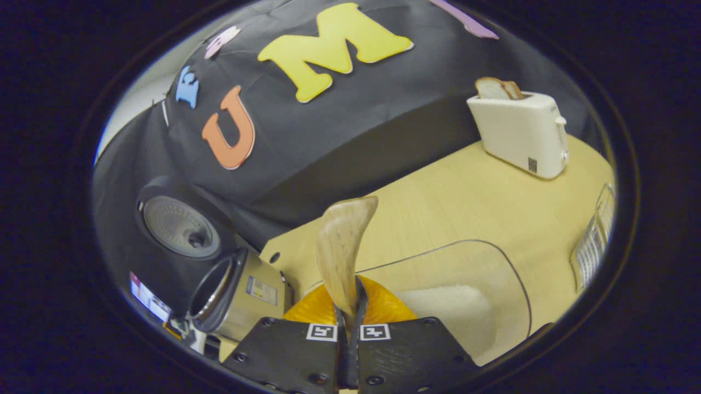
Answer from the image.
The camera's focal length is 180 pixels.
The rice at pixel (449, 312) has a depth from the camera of 16.2 cm.
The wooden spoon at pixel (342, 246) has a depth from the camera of 9.2 cm.
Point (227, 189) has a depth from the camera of 70.3 cm.
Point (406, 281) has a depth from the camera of 24.7 cm.
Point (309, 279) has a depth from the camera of 36.7 cm.
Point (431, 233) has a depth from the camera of 29.3 cm.
